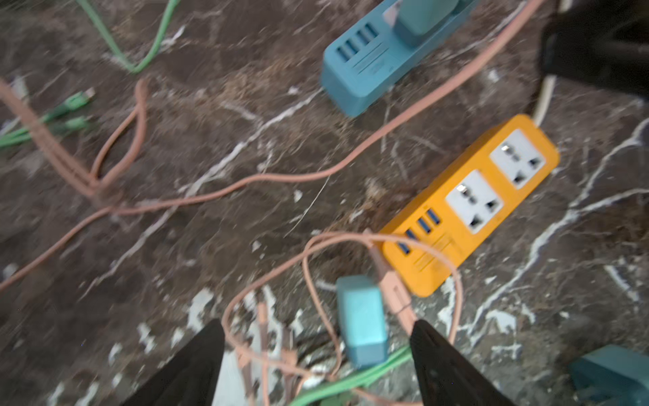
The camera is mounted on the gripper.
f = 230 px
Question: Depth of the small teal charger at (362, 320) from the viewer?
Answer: ~5.8 in.

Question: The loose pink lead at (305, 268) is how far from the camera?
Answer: ~7.3 in.

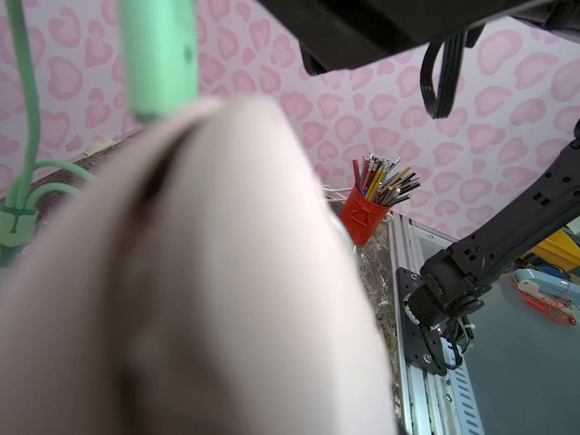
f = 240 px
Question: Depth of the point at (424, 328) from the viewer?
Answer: ~17.9 in.

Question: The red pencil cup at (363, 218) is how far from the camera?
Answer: ~21.0 in.

